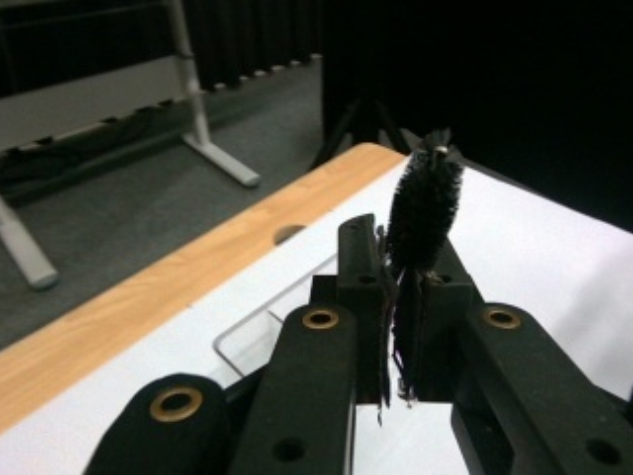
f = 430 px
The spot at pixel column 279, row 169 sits 177.6 centimetres from the camera.
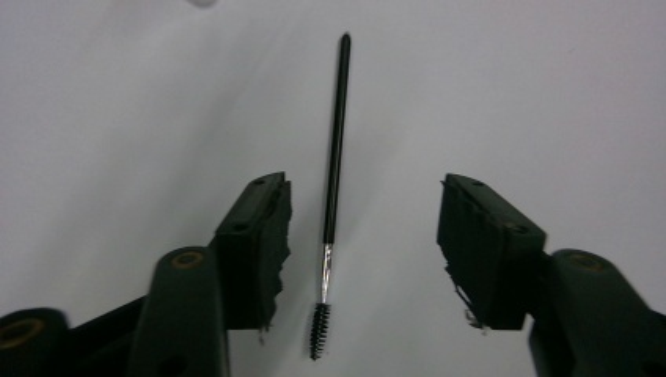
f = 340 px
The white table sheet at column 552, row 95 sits 19.4 centimetres from the camera.
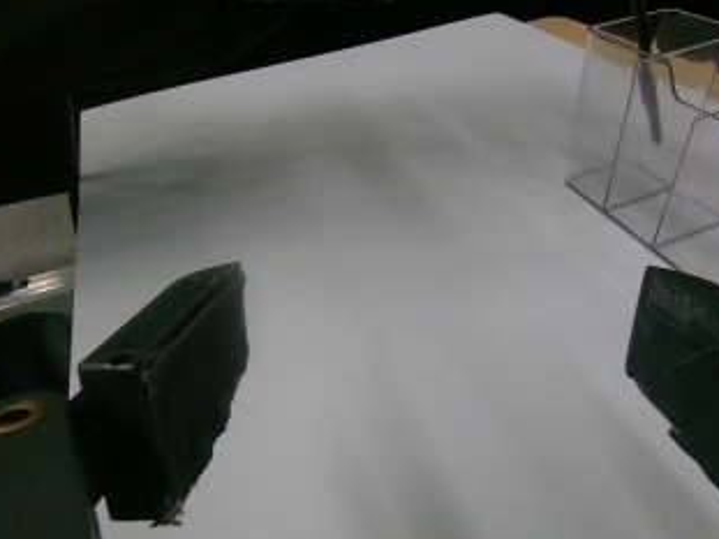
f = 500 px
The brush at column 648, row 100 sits 24.4 centimetres from the camera.
